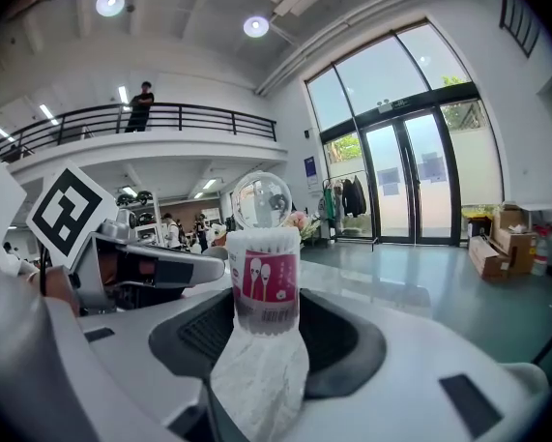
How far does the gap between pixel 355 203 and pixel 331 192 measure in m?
0.556

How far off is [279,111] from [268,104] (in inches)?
22.91

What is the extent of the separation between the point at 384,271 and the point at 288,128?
385.7 cm

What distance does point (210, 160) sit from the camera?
3.030 meters

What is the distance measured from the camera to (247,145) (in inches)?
119.98

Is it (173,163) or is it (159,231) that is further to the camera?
(173,163)

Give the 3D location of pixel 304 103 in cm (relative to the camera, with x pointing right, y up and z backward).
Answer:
(73.0, 290.7, -304.2)

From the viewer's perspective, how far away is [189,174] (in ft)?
12.531

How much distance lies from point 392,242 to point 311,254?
5.481 ft

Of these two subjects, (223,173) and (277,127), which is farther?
(223,173)

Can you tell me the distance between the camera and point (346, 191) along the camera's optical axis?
281.3cm

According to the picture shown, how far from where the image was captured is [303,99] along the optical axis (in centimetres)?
302.6

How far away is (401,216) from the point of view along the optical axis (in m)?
2.299

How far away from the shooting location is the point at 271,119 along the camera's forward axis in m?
3.808

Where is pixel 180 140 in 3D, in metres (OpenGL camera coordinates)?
(-1.716, 1.458, -2.136)

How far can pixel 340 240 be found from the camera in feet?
11.067

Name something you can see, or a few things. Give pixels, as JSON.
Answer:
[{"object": "clear lid", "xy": [261, 199]}]

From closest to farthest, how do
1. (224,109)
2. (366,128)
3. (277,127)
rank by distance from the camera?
1. (366,128)
2. (224,109)
3. (277,127)
